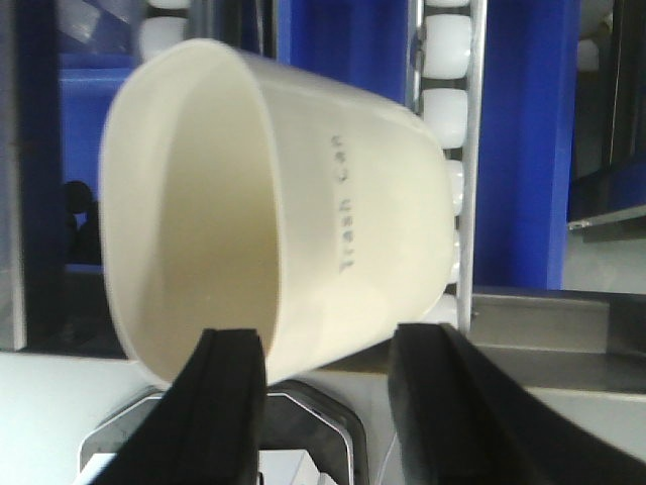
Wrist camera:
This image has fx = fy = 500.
<question>Is the spot at 381,420 or the spot at 528,406 the nearer one?</question>
<answer>spot at 528,406</answer>
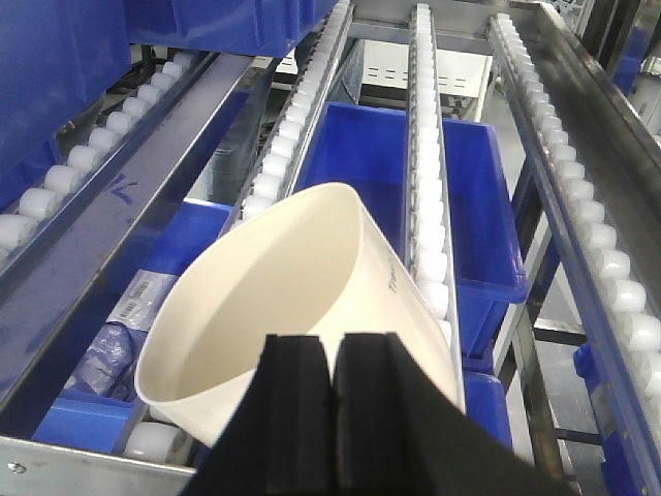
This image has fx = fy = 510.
<question>Is the spot at 283,324 or the spot at 414,257 the nearer one?</question>
<answer>spot at 283,324</answer>
